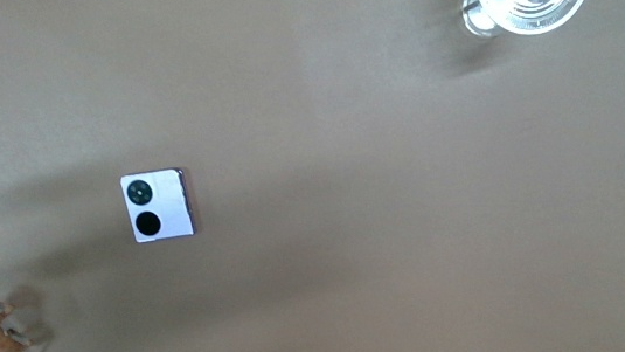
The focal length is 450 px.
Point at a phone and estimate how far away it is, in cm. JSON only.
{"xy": [158, 205], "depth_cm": 55.3}
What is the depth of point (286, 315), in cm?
61.0
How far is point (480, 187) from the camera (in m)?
0.564
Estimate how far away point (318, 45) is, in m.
0.523
